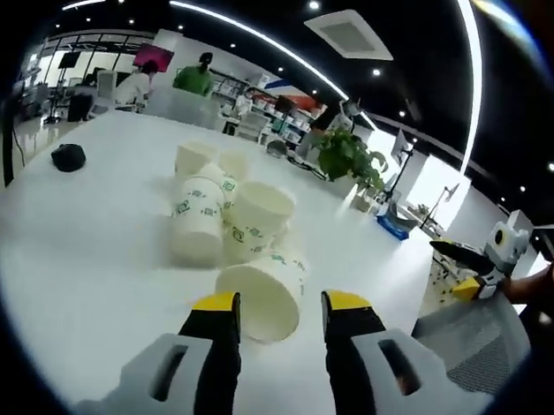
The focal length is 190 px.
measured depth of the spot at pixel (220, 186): 0.25 m
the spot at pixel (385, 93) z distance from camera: 3.28 m
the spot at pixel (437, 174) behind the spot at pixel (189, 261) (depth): 3.75 m
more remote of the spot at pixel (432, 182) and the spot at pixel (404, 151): The spot at pixel (432, 182)
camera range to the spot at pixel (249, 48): 3.60 m
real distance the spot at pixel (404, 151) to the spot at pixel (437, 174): 3.77 m
